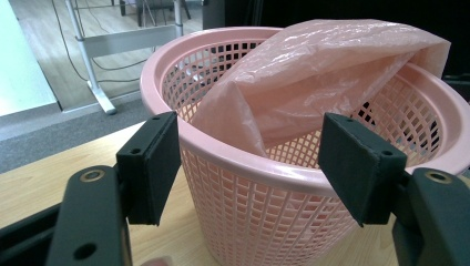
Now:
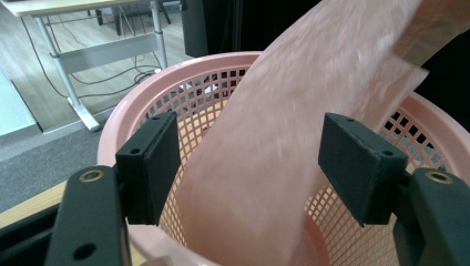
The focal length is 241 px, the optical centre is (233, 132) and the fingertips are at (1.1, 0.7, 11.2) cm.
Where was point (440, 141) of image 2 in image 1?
[438, 107]
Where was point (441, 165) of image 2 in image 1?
[436, 131]
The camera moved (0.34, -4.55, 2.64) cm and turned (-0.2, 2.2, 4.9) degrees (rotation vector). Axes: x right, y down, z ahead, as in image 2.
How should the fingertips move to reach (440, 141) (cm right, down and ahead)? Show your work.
Same point in image 1: (438, 107)
Lens distortion: small
Without the rotation = (438, 107) rotated by (0.2, -2.2, -4.9) degrees = (420, 90)
Parallax in y = 90 - 141 = -51 px
Pixels from centre = 90 - 132 = -42 px
Depth = (focal length × move down - pixels from centre × move ahead) / parallax = (241 × (-4.55) - (-42) × 2.64) / (-51) = (-1096.55 - (-110.88)) / (-51) = -985.67 / (-51) = 19.3 cm
Right of the camera ≈ 16.8 cm
Down from the camera ≈ 0.7 cm
From the fingertips = (right, down, depth) - fingertips = (16.8, 0.7, 19.3) - (1.1, 0.7, 11.2) = (15.7, 0.0, 8.1) cm
Between the fingers? no
